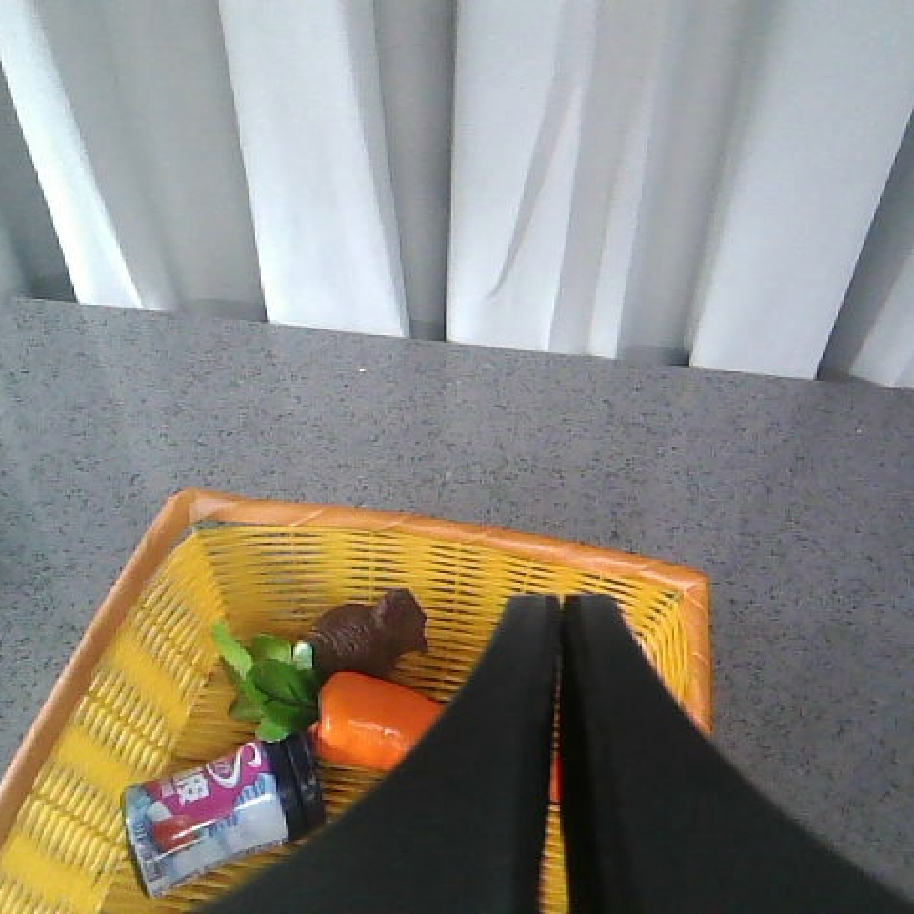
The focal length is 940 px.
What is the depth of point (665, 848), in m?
0.062
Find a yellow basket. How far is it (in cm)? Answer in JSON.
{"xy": [136, 709], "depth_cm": 44.2}
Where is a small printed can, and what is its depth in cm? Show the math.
Pixel: (250, 800)
Opposite edges: (206, 763), (241, 856)
Size in pixels = sqrt((241 - 206)^2 + (856 - 763)^2) = 99 px
True size ≈ 4.2 cm
Distance from the camera = focal length * true size / size in pixels = 940 * 4.2 / 99 = 39.9 cm
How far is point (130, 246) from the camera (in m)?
0.644
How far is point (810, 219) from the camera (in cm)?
60.0
